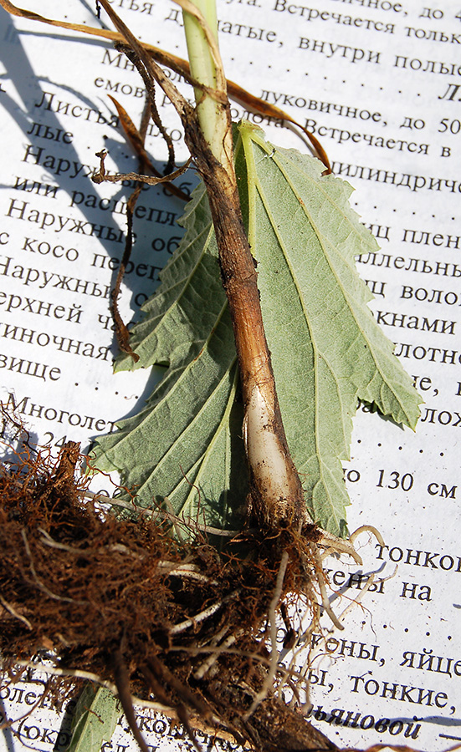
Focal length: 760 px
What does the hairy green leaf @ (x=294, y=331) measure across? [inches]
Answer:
1.5 inches.
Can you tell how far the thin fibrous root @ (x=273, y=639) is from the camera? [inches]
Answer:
3.4 inches.
